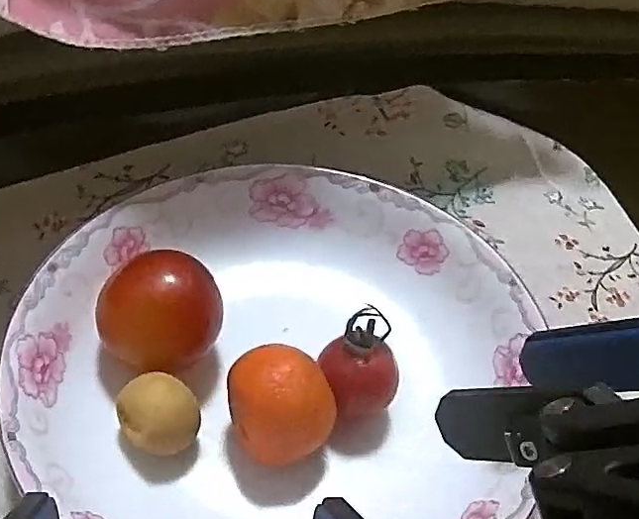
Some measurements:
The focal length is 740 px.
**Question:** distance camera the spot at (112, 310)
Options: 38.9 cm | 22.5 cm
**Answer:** 22.5 cm

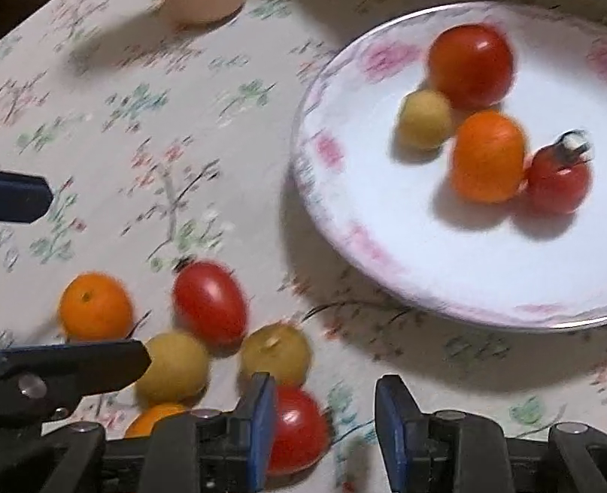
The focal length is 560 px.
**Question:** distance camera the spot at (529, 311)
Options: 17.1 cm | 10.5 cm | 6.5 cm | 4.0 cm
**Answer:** 17.1 cm

